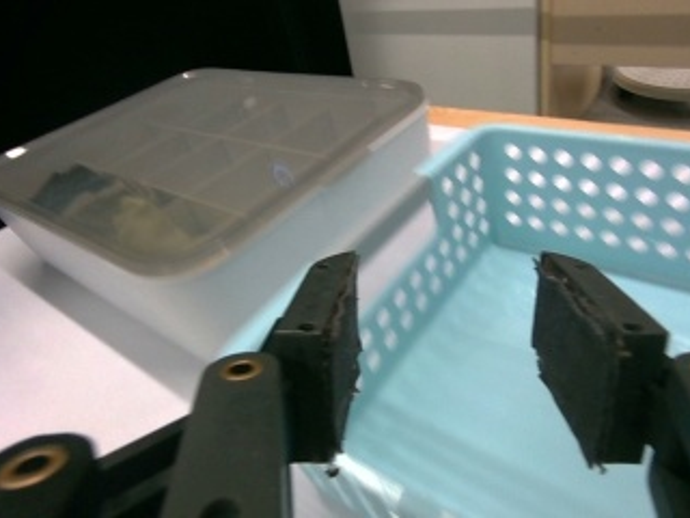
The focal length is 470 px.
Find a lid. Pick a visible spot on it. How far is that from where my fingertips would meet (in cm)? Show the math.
Where the fingertips would meet: at (443, 286), depth ≈ 11.2 cm
Lid: at (154, 180), depth ≈ 36.5 cm
Forward = object depth − fingertip depth = 36.5 − 11.2 = 25.3 cm
Right of the fingertips ≈ -20.6 cm
Down from the fingertips ≈ -6.8 cm
Distance = √(forward² + right² + down²) = √(25.3² + (-20.6)² + (-6.8)²) = 33.3 cm
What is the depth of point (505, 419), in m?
0.216
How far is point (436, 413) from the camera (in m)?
0.225
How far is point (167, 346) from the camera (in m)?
0.294
